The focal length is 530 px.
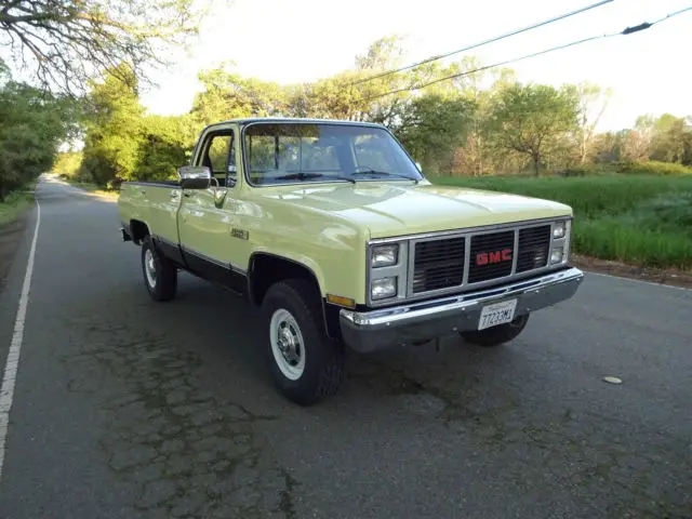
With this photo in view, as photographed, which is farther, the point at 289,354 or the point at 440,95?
the point at 440,95

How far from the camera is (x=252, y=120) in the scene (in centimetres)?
458

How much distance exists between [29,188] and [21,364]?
67.0 metres

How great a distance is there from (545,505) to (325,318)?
1543 millimetres

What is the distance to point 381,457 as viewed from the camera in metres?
3.02

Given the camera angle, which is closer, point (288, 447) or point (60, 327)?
point (288, 447)

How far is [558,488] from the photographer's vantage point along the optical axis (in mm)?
2707

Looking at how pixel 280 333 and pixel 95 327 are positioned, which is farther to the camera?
pixel 95 327

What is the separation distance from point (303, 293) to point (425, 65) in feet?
150

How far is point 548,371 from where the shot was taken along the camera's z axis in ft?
13.8

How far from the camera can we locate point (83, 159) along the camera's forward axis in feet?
228

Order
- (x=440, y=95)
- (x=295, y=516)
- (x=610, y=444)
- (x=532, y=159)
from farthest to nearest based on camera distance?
1. (x=532, y=159)
2. (x=440, y=95)
3. (x=610, y=444)
4. (x=295, y=516)

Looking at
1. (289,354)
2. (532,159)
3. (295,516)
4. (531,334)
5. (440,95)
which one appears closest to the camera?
(295,516)

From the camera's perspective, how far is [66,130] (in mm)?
34844

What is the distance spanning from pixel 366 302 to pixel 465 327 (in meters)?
0.70

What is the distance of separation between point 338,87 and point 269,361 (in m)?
37.6

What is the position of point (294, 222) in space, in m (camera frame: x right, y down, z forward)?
(-0.33, -0.24, 3.47)

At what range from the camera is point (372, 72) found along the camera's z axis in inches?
1709

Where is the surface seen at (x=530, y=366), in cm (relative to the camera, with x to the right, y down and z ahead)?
(150, 87, 432)

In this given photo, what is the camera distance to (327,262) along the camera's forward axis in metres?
3.19

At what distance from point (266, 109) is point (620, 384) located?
38.5 meters

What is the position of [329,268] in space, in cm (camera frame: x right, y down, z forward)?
(-10, 5, 318)

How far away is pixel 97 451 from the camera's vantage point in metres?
3.13
